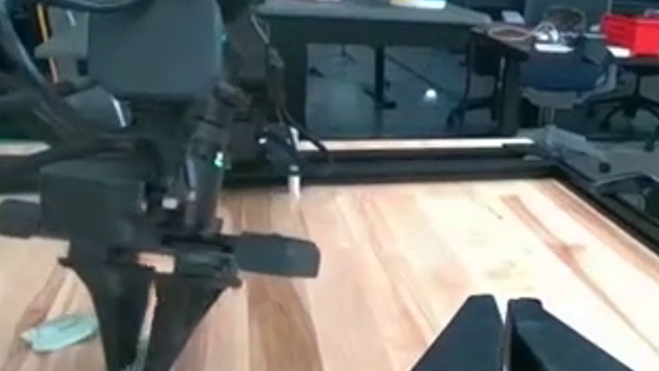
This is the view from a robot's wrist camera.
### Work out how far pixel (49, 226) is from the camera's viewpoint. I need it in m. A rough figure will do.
0.36 m

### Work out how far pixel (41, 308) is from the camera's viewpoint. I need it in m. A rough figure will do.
0.51 m

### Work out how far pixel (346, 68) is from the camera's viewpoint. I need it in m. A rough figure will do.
3.60 m

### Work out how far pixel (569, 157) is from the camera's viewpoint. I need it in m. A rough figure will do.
0.82 m

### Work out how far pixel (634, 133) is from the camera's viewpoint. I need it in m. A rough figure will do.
3.58 m

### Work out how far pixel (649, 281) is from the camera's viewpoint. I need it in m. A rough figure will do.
0.53 m

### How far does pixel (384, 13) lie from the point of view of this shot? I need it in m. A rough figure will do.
1.37 m

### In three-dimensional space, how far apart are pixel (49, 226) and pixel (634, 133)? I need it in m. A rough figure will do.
3.71 m

